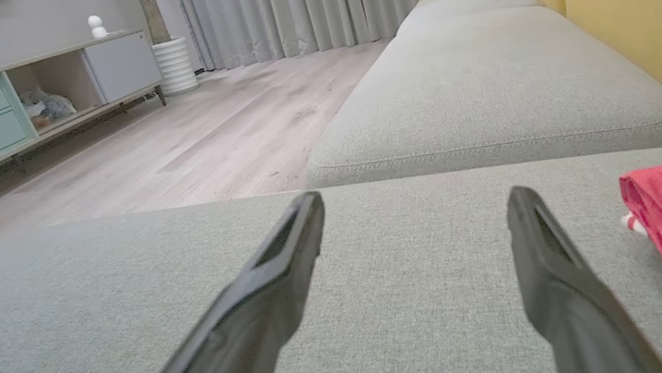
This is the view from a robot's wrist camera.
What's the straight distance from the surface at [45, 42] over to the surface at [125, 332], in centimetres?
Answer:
~299.2 cm
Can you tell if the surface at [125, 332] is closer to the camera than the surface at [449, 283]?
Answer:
no
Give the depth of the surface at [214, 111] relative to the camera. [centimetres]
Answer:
~266.5 cm
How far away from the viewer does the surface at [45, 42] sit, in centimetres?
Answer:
~278.7 cm
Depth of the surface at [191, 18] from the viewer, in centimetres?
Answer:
~395.7 cm
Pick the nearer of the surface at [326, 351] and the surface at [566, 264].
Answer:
the surface at [566, 264]
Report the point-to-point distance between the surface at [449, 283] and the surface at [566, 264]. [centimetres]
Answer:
~20.3 cm
